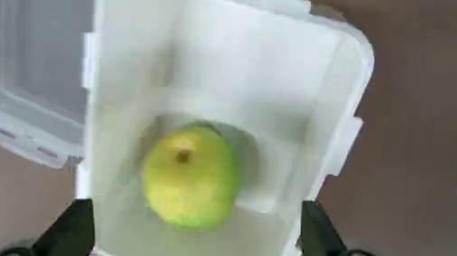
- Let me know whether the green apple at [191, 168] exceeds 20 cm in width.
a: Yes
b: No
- b
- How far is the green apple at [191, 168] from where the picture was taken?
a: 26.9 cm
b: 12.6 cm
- a
